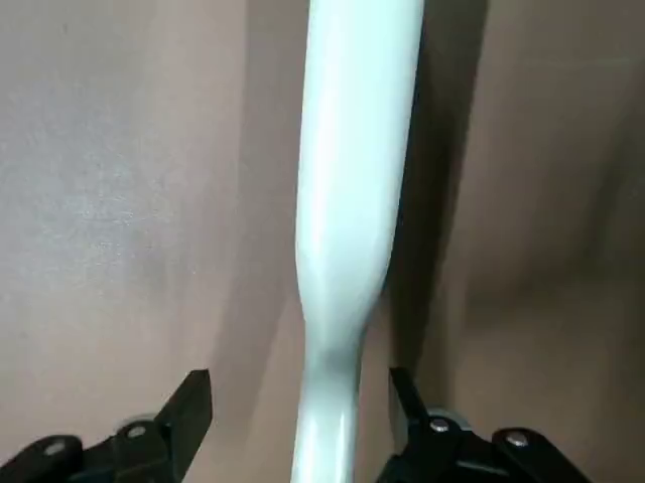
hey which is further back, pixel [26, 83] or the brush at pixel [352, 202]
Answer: pixel [26, 83]
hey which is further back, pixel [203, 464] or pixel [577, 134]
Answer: pixel [203, 464]
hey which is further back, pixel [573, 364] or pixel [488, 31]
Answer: pixel [573, 364]
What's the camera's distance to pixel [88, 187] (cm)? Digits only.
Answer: 20.3
